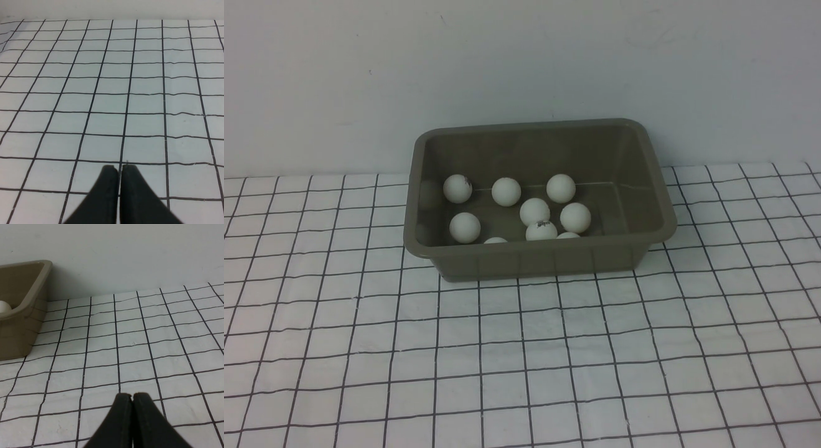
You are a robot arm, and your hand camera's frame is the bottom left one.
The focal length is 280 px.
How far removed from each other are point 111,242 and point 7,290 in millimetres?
224

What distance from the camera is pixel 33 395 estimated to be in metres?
0.367

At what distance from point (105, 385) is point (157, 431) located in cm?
28.3

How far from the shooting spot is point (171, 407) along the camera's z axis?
31.5 centimetres

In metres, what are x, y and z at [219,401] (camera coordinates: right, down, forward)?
(0.121, 0.074, 0.312)

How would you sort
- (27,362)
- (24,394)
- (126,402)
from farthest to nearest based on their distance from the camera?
(27,362) > (24,394) > (126,402)

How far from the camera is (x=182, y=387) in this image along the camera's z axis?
0.338 metres

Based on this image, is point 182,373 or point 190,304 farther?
point 190,304

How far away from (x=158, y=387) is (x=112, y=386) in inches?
2.28

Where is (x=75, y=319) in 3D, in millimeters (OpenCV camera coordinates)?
(-69, -31, 530)

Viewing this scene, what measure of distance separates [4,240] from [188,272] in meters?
0.358

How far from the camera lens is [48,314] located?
56.4 cm

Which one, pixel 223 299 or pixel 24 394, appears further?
pixel 223 299

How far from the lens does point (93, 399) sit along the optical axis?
345 millimetres

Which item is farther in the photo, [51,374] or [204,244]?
[204,244]

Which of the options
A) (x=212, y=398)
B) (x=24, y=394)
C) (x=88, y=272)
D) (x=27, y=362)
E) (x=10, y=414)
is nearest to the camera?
(x=212, y=398)

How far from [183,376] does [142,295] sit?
0.843 ft

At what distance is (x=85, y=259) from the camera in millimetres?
559

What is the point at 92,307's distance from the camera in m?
0.563

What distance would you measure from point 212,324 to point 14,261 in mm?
391

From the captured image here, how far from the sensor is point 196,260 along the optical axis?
55.5cm

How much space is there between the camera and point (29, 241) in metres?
0.542

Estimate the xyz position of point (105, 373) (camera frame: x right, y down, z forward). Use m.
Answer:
(-0.009, 0.051, 0.383)
